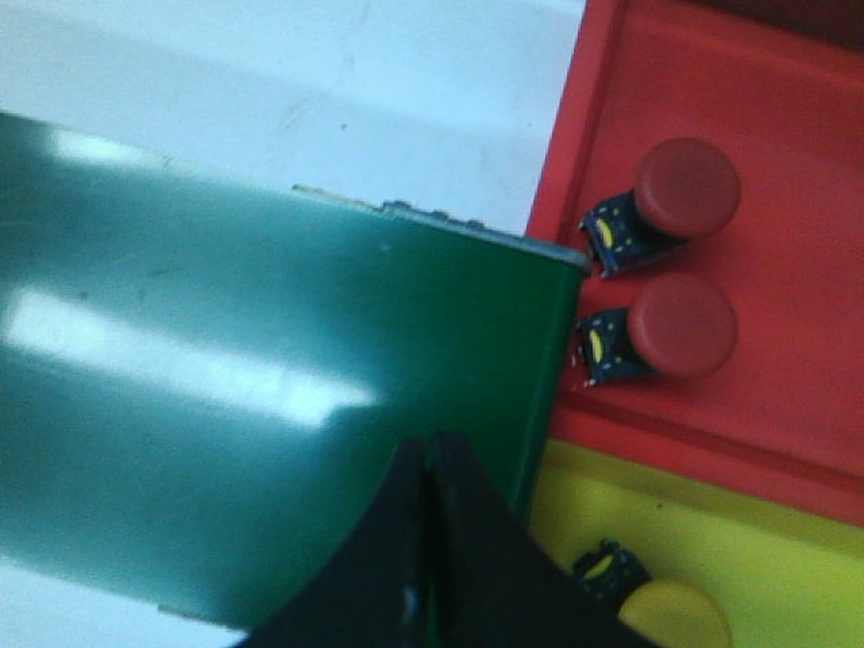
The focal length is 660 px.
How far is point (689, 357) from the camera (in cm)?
23.3
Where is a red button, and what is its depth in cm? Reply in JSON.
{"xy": [682, 323], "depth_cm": 23.5}
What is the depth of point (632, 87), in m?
0.331
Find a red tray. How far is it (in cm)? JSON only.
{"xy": [770, 428], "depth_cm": 30.4}
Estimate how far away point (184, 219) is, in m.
0.235
